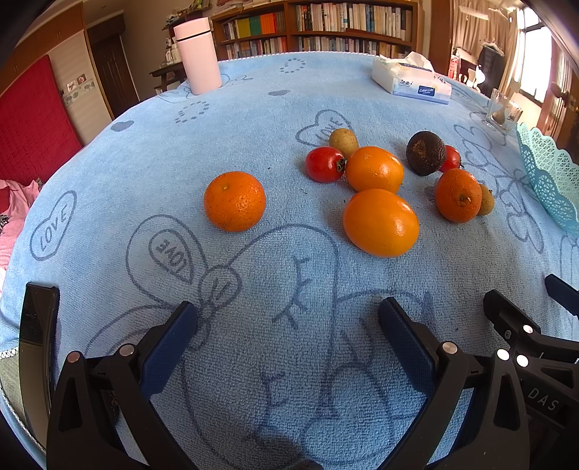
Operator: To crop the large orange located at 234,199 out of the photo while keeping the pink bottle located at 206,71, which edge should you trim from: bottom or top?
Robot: bottom
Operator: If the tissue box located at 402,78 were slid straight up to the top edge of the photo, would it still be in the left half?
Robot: no
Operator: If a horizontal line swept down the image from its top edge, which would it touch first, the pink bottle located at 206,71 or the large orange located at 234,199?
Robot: the pink bottle
